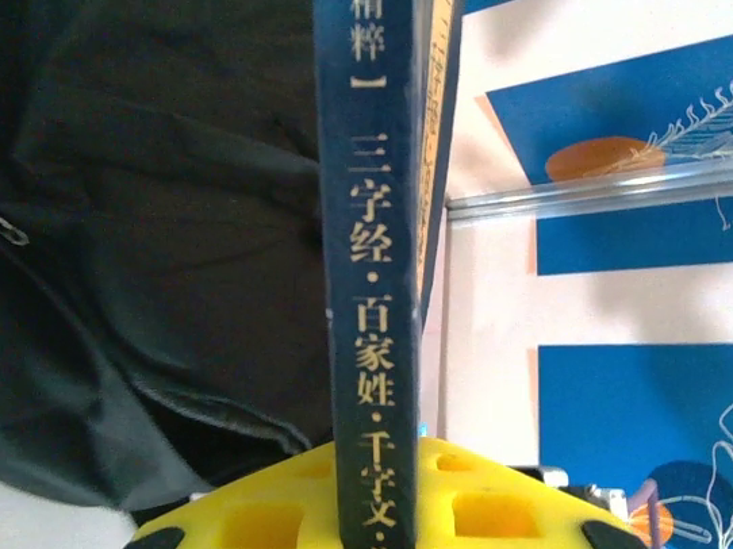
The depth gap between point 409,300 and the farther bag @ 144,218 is 23.8 cm.
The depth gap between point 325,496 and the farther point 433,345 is 71.1 cm.
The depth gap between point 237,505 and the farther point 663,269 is 68.1 cm.
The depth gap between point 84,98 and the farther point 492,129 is 46.1 cm.
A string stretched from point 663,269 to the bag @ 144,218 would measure 71.6 cm.
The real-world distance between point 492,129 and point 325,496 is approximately 69.4 cm.
